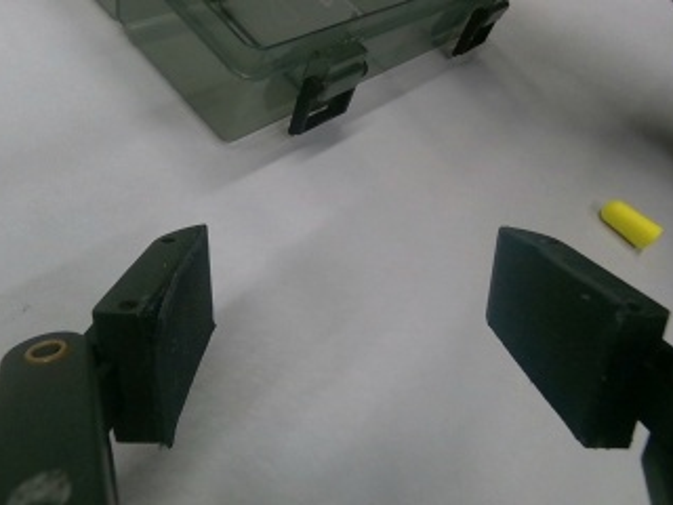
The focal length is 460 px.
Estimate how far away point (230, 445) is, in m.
0.12
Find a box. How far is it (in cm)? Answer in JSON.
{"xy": [266, 59], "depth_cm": 12.8}
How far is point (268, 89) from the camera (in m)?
0.14
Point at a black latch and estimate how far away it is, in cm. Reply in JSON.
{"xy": [337, 66], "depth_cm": 14.9}
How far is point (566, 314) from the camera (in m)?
0.07
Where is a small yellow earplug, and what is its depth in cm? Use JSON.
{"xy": [638, 228], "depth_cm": 20.4}
